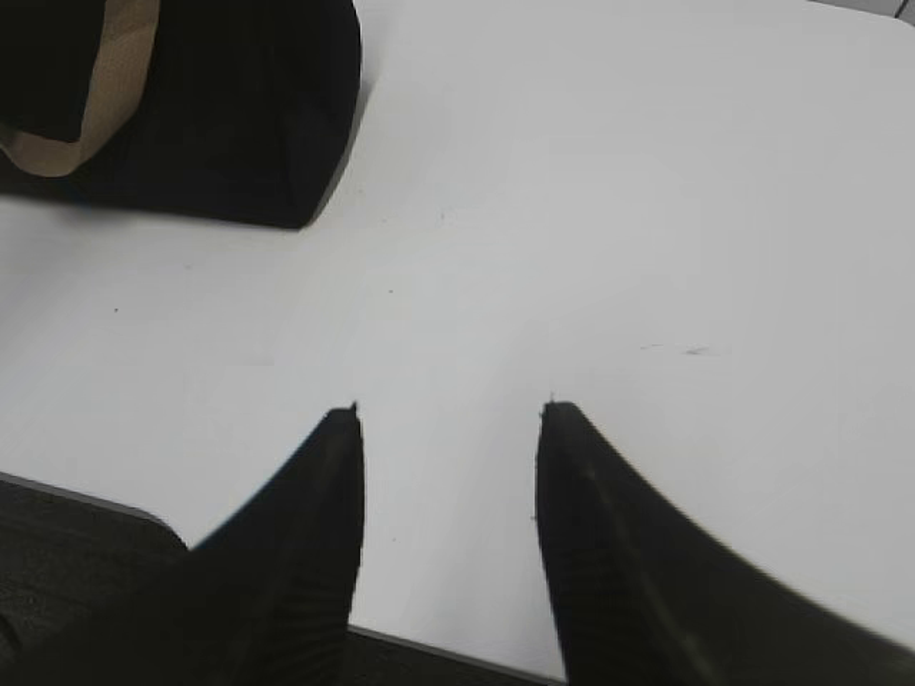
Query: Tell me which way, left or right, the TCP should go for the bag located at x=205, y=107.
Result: Hmm, left.
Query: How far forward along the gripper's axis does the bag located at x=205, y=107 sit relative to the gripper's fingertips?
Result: It's 284 millimeters.
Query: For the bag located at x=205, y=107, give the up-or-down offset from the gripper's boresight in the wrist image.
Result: About 20 millimeters up.
